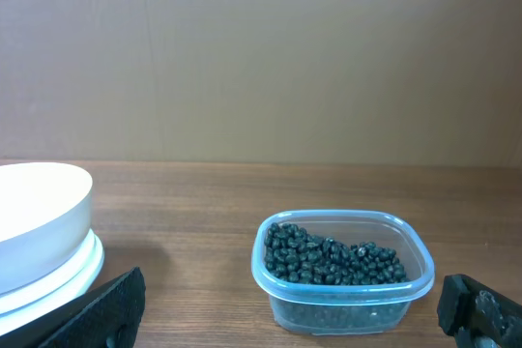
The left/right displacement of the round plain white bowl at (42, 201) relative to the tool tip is 29.4 cm to the left.
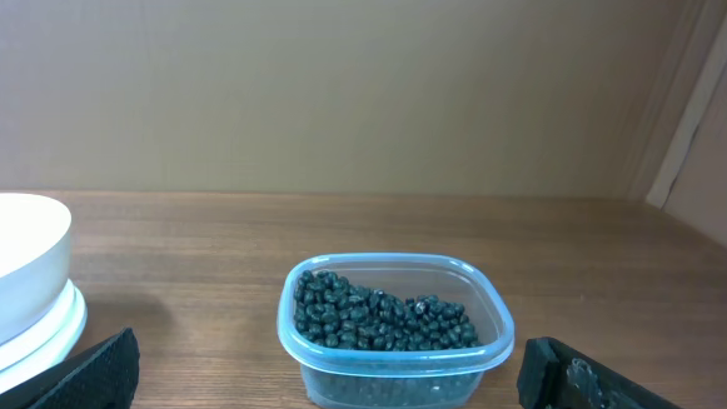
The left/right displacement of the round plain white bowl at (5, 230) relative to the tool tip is 29.5 cm to the left.
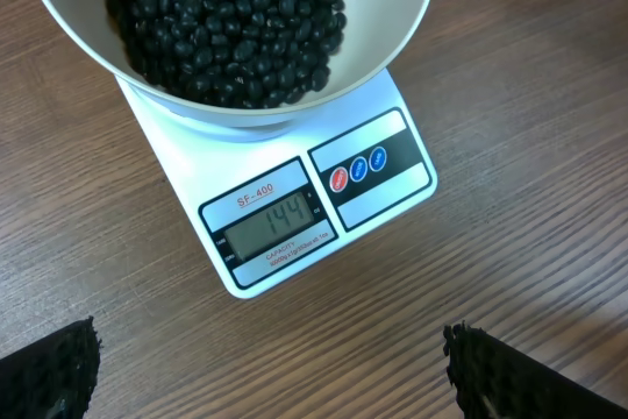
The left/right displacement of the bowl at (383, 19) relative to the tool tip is 5.0 cm to the right.
